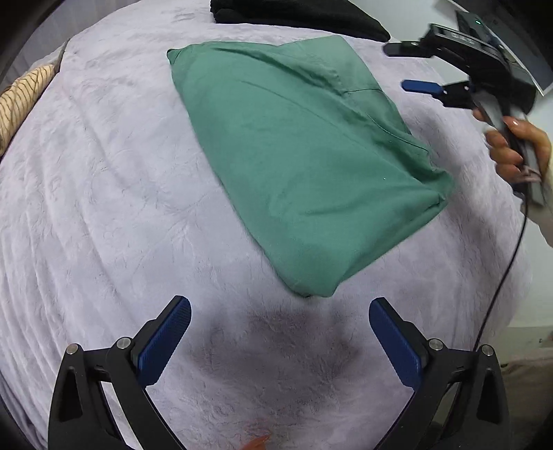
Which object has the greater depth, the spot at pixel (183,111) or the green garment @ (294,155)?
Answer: The spot at pixel (183,111)
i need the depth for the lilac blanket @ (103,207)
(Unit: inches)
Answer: 5.9in
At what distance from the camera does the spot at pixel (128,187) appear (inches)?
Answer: 6.4in
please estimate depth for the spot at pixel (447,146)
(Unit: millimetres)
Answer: 210mm
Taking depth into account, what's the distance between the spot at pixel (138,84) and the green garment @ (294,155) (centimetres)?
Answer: 24.6cm
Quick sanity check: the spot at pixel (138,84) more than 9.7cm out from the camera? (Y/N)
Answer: Y
